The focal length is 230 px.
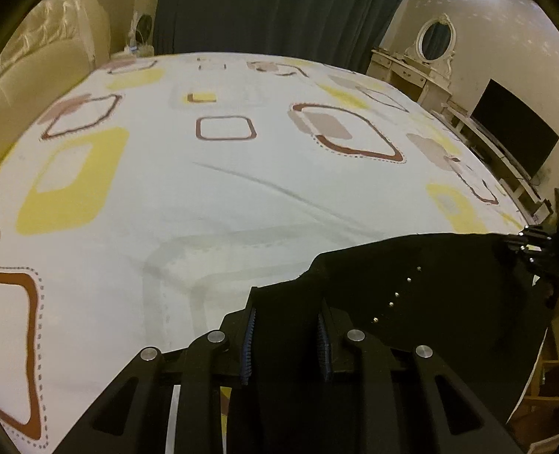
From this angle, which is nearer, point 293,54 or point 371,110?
point 371,110

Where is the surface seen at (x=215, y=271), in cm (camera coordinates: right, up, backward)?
(-6.4, -4.5, -21.8)

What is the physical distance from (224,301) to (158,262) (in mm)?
82

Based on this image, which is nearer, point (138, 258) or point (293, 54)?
point (138, 258)

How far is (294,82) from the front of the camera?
0.691m

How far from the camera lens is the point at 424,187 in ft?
1.358

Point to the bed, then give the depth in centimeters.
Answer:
(210, 181), 29.3 centimeters

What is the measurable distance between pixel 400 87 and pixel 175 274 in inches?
114.66

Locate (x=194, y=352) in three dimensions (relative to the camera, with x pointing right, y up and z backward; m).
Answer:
(-0.028, -0.041, -0.063)

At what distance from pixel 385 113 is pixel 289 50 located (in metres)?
2.257

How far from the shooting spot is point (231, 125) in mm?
401

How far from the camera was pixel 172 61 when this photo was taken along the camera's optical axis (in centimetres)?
77.0

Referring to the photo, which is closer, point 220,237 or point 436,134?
point 220,237

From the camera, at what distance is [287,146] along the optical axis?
383 millimetres

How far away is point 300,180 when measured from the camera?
0.329 m

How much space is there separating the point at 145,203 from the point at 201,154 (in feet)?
0.405

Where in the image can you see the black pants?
(432, 285)

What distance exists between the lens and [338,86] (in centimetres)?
78.7

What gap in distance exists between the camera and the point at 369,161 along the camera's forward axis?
1.369 feet
